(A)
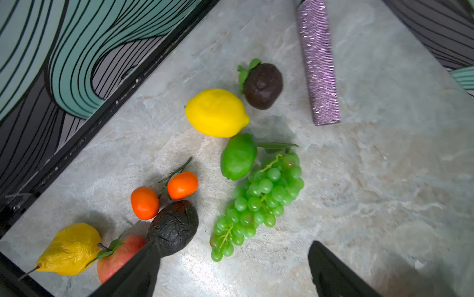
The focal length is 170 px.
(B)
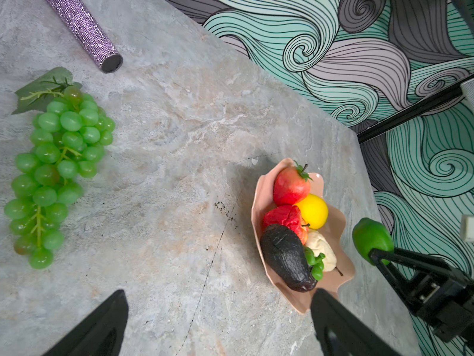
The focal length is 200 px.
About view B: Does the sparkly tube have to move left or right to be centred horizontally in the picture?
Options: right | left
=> right
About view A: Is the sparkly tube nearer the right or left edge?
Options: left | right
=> right
